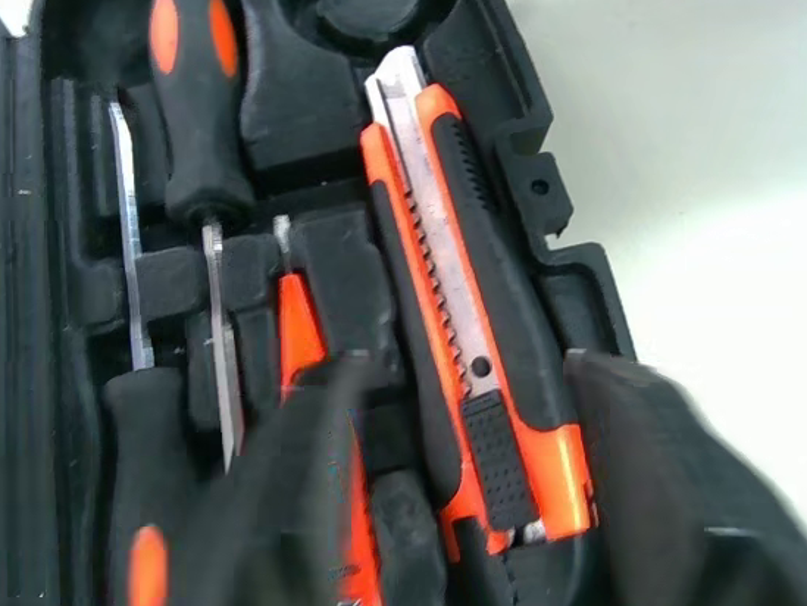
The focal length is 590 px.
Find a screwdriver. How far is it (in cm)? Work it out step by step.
Pixel: (155, 478)
Opposite edges: (106, 387), (182, 385)
Size in pixels = sqrt((182 - 106)**2 + (387 - 385)**2) = 76 px
Real size ~ 1.8 cm
Depth = focal length * real size / size in pixels = 590 * 1.8 / 76 = 14.0 cm
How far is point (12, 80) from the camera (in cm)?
17.2
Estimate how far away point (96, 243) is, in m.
0.161
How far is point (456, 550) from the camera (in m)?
0.134
